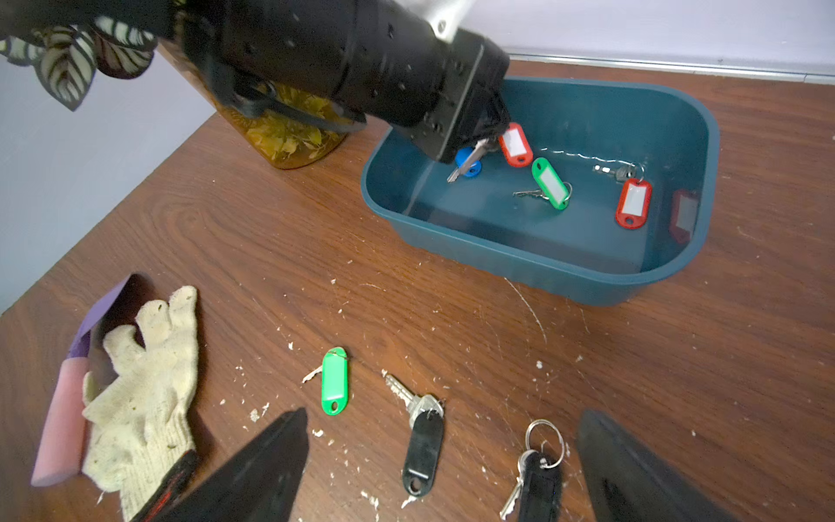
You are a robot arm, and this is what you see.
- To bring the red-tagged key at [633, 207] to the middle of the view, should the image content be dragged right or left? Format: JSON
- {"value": "left"}
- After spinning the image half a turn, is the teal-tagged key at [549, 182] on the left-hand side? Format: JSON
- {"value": "yes"}
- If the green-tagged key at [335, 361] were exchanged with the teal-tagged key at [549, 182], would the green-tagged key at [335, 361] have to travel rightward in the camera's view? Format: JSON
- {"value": "yes"}
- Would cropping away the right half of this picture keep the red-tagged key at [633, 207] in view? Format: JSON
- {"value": "no"}
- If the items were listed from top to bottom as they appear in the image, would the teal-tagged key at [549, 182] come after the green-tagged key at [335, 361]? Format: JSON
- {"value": "no"}
